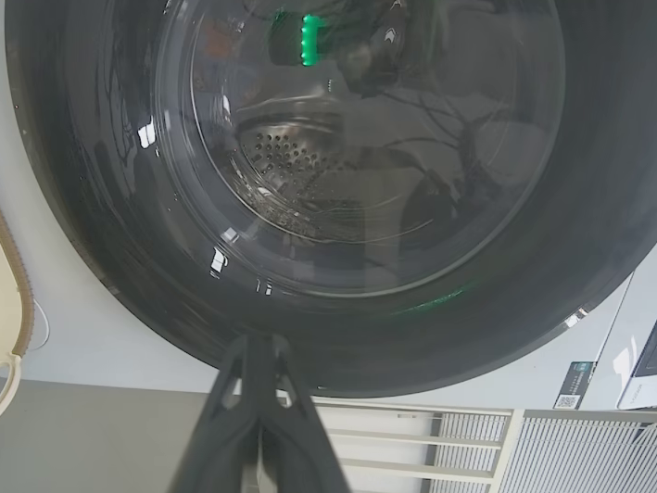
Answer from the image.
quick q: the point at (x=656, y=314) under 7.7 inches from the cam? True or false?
False

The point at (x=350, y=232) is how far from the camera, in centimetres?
It's about 40.7 centimetres away.

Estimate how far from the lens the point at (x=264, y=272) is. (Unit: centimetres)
Looks like 40.8 centimetres.

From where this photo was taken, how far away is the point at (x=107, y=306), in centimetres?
The point at (x=107, y=306) sits about 44.3 centimetres away.

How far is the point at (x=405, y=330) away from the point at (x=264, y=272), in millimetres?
That's roughly 132 millimetres.

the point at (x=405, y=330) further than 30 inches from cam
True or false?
False

